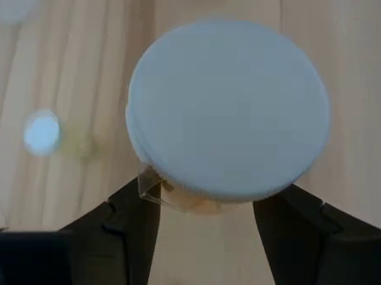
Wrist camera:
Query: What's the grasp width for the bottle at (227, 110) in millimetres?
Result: Maybe 47 millimeters.
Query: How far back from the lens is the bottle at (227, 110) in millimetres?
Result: Somewhere near 63 millimeters.
